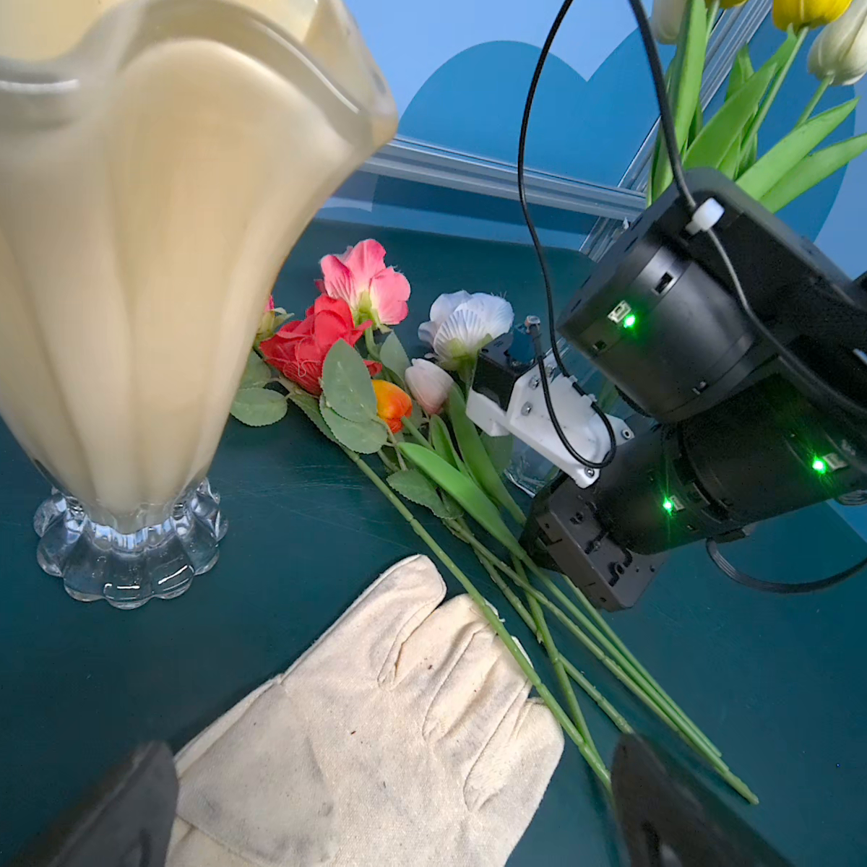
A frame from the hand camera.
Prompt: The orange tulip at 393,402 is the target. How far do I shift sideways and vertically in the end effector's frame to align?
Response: left: 0.3 cm; down: 3.1 cm

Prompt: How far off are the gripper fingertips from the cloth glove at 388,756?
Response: approx. 16.0 cm

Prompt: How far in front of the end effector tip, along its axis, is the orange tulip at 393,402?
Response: approx. 26.1 cm

